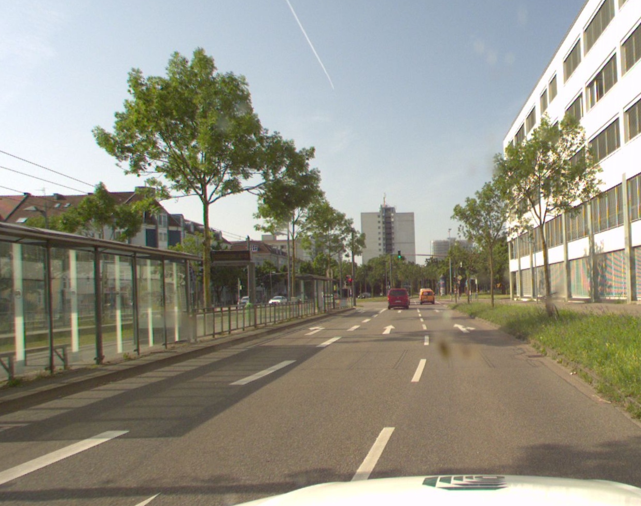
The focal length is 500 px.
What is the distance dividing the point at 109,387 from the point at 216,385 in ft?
5.64

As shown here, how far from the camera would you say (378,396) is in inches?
290

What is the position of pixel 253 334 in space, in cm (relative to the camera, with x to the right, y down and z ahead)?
(-207, 282, 1851)

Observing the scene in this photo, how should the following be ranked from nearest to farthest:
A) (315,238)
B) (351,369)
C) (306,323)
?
(351,369), (306,323), (315,238)

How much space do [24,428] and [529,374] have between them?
7.23 metres

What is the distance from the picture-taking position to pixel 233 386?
8914 mm

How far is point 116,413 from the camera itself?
7241 millimetres

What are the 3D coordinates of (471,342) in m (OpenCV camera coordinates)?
(4.49, 2.64, 14.31)

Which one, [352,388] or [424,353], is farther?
[424,353]

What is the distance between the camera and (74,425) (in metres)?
6.78

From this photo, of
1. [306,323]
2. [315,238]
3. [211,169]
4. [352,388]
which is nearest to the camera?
[352,388]

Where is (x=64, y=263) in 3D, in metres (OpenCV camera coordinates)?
(-19.18, 1.01, 46.88)

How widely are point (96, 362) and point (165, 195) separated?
284 inches

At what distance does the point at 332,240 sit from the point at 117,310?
110 feet

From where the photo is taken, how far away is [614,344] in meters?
8.97

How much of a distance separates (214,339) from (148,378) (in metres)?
6.43

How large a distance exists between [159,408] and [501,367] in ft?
19.6

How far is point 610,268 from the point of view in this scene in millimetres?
28095

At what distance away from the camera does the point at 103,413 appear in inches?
289

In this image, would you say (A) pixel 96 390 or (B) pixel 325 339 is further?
(B) pixel 325 339

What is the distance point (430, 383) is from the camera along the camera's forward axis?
8.09 metres

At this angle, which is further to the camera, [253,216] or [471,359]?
[253,216]

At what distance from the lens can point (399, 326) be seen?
22.2m
